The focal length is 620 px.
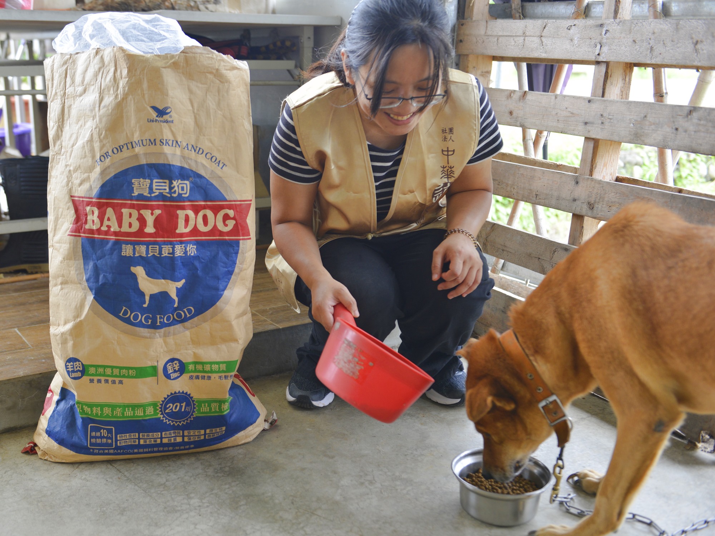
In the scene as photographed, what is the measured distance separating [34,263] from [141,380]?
1577mm

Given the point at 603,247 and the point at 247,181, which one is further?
the point at 247,181

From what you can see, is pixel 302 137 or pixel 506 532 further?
pixel 302 137

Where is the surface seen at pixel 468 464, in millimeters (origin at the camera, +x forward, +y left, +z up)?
(1623, -293, -518)

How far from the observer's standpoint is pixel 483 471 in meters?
1.53

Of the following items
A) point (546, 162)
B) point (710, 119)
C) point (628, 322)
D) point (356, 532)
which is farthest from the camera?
point (546, 162)

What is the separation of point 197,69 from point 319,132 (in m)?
0.37

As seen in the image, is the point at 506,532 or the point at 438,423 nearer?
the point at 506,532

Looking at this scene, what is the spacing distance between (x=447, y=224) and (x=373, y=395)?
733 mm

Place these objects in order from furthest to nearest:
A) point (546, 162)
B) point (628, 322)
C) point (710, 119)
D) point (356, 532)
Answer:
point (546, 162), point (710, 119), point (356, 532), point (628, 322)

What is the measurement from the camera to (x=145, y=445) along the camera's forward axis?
1711 millimetres

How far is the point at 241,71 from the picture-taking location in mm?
1675

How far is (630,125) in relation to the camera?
1.97 meters

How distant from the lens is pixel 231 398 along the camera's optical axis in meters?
1.78

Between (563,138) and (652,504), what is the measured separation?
580cm

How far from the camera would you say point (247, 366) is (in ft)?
7.35

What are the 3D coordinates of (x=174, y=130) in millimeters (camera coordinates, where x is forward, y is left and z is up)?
(1612, 480, 361)

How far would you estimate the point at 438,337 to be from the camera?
198 centimetres

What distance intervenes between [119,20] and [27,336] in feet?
3.70

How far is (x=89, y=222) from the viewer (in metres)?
1.61

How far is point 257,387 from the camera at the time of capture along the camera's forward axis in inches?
87.3

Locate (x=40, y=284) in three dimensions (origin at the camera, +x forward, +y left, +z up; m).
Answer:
(2.71, 1.39, -0.07)

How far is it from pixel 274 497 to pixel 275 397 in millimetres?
566
